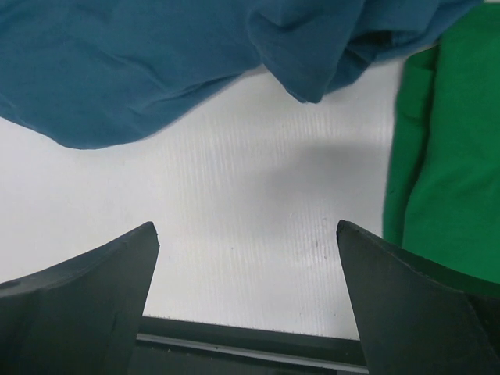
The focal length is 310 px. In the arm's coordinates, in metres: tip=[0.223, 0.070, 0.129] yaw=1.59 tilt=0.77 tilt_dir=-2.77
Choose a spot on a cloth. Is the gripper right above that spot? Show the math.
Cloth: at (98, 73)
Going straight down, the gripper lands at: (293, 190)
Error right in the image ≈ -0.175 m
Error up in the image ≈ 0.102 m
Image right, in the arm's axes = (cos(yaw), sin(yaw)) = (cos(1.59), sin(1.59)) = (-0.019, 1.000)
Image up, in the arm's axes = (-sin(yaw), cos(yaw)) = (-1.000, -0.019)
Move = error right × image right + error up × image up = -0.175 × (-0.019, 1.000) + 0.102 × (-1.000, -0.019) = (-0.099, -0.177) m
Target = tip + move = (0.223, 0.070) + (-0.099, -0.177) = (0.124, -0.107) m
Distance to move = √((-0.099)² + (-0.177)²) = 0.203 m
Lined up (within 0.02 m)? 0.203 ≥ 0.02, so no
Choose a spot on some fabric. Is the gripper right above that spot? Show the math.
Fabric: at (441, 216)
Going straight down, the gripper lands at: (293, 190)
Error right in the image ≈ 0.106 m
Error up in the image ≈ -0.009 m
Image right, in the arm's axes = (cos(yaw), sin(yaw)) = (cos(1.59), sin(1.59)) = (-0.019, 1.000)
Image up, in the arm's axes = (-sin(yaw), cos(yaw)) = (-1.000, -0.019)
Move = error right × image right + error up × image up = 0.106 × (-0.019, 1.000) + (-0.009) × (-1.000, -0.019) = (0.007, 0.106) m
Target = tip + move = (0.223, 0.070) + (0.007, 0.106) = (0.230, 0.176) m
Distance to move = √(0.007² + 0.106²) = 0.106 m
Lined up (within 0.02 m)? 0.106 ≥ 0.02, so no
